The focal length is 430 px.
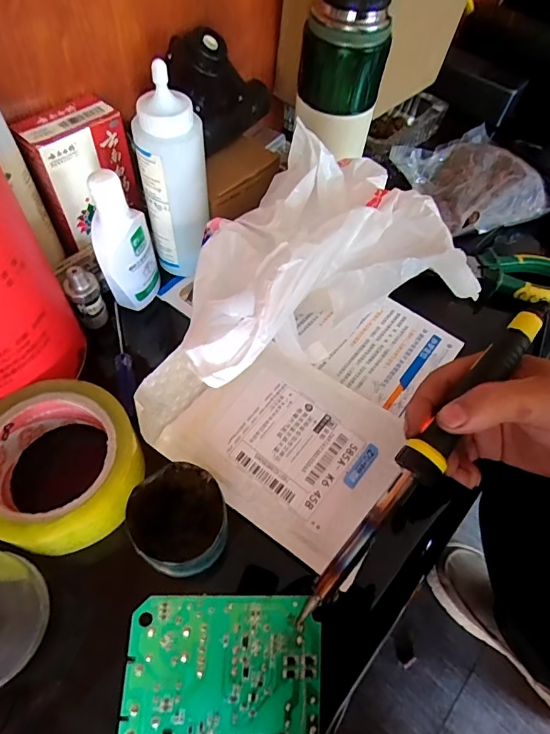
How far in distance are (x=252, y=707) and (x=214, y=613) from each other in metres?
0.050

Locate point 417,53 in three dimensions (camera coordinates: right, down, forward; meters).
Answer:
(0.155, -0.342, 0.474)

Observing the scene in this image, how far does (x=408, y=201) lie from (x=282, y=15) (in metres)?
0.306

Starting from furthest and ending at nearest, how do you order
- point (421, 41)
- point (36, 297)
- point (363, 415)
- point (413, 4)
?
point (421, 41) > point (413, 4) > point (363, 415) > point (36, 297)

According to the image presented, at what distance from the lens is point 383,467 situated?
307 millimetres

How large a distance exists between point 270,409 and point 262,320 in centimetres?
12.2

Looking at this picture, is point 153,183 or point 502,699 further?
point 502,699

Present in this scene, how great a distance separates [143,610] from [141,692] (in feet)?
0.122

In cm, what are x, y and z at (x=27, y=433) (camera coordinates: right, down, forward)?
(-17.7, 4.7, 31.2)

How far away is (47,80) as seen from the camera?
12.71 inches

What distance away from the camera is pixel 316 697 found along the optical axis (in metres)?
0.232

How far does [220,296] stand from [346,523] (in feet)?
0.578

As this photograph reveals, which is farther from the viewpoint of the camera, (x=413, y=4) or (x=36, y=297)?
(x=413, y=4)

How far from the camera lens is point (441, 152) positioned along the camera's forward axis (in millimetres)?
479

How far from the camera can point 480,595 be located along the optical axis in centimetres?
59.2

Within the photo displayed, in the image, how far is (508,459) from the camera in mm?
300

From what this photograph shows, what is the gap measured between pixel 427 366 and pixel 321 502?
0.521 feet

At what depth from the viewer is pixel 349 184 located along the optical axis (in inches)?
12.21

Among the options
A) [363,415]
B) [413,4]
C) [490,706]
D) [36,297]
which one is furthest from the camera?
[490,706]

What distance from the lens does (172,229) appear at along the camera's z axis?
1.212ft

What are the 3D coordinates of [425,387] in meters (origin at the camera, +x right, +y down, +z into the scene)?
(0.093, 0.013, 0.270)

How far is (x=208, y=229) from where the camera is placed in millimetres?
345

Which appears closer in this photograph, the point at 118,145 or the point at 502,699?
the point at 118,145
